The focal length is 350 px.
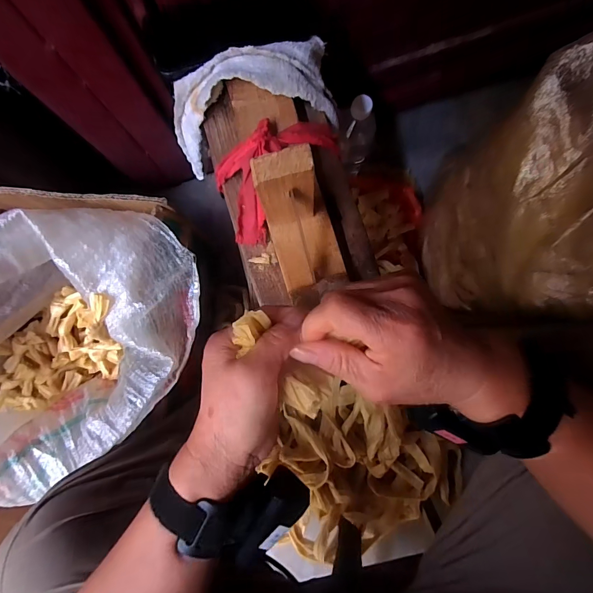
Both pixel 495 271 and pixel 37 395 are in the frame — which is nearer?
pixel 495 271

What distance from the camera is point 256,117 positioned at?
1.103ft

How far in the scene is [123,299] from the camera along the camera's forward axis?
0.40 m

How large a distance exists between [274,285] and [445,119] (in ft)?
1.91

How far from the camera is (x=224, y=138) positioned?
0.36 metres

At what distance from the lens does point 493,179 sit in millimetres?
411

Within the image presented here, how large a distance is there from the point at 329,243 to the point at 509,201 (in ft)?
0.72

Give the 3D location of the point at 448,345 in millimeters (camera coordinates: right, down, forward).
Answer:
(91, 29, 208)

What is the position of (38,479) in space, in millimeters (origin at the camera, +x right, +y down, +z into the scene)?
(-281, 200, 375)

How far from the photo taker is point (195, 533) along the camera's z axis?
215mm

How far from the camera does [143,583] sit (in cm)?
21.0

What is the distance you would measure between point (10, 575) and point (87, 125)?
488 millimetres

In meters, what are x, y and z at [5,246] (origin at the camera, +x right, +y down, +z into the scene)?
(-0.334, -0.058, 0.394)

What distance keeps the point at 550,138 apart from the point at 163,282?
0.45 m

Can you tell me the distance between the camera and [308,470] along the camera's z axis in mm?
565

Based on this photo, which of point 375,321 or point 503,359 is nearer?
point 375,321

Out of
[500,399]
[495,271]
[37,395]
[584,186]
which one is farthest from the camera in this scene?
[37,395]

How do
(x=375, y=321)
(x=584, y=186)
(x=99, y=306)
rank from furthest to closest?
(x=99, y=306) > (x=584, y=186) > (x=375, y=321)

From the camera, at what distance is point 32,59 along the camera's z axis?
0.35 m

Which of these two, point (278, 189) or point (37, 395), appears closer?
point (278, 189)

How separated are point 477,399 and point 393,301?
87mm

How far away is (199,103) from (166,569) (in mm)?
379

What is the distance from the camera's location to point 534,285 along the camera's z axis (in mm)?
379
